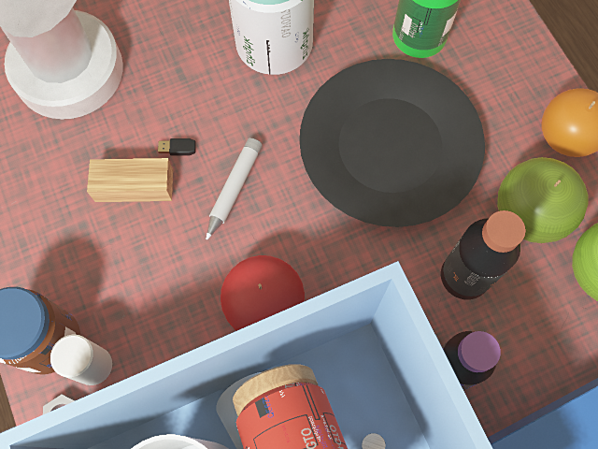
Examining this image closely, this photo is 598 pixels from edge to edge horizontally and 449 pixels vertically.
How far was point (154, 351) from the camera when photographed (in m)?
0.65

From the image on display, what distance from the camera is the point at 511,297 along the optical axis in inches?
26.10

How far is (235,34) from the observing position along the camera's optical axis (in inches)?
27.79

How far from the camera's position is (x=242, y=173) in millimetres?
689

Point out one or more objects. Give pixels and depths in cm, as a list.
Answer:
- cylinder [80,360]: 58.0 cm
- marker [234,185]: 68.4 cm

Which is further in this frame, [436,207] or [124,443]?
[436,207]

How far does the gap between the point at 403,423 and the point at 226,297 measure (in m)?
0.19

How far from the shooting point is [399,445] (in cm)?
61.7

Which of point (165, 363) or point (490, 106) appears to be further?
point (490, 106)

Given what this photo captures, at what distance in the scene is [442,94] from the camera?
2.362 feet

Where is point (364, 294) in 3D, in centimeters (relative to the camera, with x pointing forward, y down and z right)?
(50.5, 5.0, 4.8)

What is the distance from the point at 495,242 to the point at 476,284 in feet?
0.28

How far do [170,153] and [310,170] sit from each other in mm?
144

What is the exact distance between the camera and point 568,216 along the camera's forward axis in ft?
2.04

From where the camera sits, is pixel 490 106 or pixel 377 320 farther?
pixel 490 106

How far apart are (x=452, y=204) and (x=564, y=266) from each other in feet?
0.40

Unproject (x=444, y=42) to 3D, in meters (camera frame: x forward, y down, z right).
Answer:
(0.740, -0.193, 0.154)

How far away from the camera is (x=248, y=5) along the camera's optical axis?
0.64 meters
